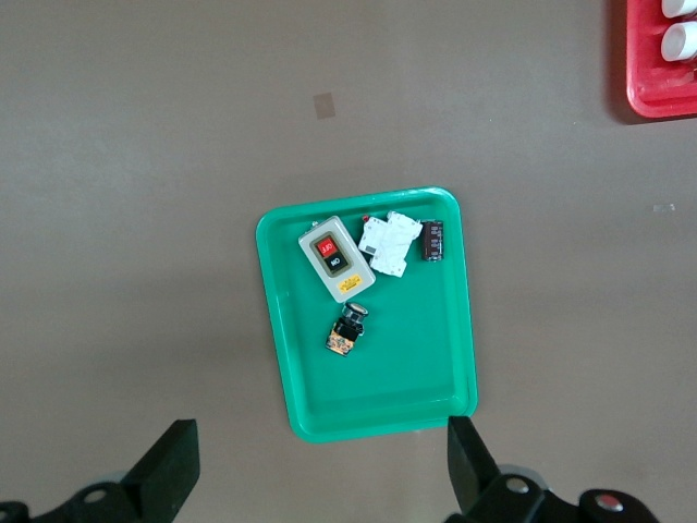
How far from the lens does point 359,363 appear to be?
60.1 cm

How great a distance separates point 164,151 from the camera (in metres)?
0.549

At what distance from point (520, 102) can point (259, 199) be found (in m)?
0.364

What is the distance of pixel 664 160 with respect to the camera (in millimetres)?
561

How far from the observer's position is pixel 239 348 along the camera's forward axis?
599 mm

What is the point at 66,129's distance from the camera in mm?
543

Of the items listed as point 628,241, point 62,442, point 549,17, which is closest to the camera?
point 549,17

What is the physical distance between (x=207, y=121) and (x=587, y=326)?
0.594 metres

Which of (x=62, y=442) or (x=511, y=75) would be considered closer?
(x=511, y=75)

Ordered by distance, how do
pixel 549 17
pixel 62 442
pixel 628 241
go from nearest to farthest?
pixel 549 17, pixel 628 241, pixel 62 442

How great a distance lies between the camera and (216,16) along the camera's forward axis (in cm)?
52.2

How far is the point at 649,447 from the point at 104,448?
82.3 centimetres

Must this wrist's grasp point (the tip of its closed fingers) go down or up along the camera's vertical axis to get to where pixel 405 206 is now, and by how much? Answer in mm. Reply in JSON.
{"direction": "up", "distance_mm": 141}

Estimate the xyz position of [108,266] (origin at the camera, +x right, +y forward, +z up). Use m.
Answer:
(-0.334, 0.576, 0.000)

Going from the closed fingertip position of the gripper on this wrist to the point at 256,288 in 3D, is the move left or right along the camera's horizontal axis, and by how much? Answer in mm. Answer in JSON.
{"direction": "left", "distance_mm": 122}

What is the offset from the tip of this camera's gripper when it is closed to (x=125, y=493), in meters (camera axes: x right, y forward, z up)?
(-0.048, -0.056, 0.004)

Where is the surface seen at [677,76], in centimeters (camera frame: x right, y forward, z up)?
(42.1, 54.2, 24.5)

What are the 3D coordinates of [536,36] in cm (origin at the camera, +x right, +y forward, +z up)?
(23.4, 53.2, 29.2)

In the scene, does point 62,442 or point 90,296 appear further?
point 62,442

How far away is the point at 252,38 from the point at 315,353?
42.2 cm

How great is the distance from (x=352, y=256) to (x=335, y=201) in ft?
0.259

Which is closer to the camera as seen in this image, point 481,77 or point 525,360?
point 481,77

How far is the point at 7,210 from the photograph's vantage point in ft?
1.838

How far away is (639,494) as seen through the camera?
0.651 meters

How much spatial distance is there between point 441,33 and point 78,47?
1.498 feet

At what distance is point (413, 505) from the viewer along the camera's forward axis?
64.8 centimetres

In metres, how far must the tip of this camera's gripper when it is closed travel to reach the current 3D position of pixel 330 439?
0.473
